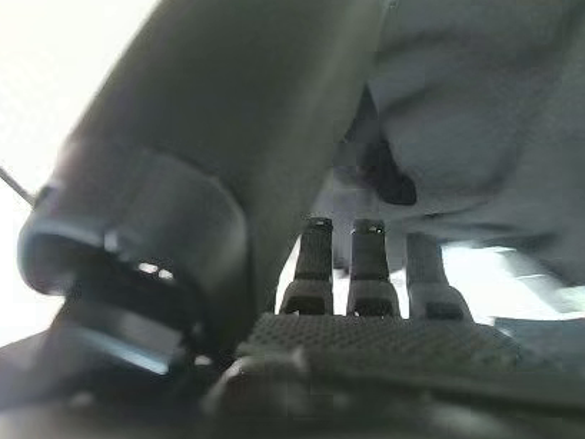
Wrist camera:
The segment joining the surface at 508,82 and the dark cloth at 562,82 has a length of 2.5 cm.
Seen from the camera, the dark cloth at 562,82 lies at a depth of 21.0 cm.
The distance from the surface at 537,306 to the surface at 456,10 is 21.6 cm.
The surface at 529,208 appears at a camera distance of 25.0 cm.
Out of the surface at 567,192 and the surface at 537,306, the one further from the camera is the surface at 537,306.
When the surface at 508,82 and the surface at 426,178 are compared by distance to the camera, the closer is the surface at 508,82.
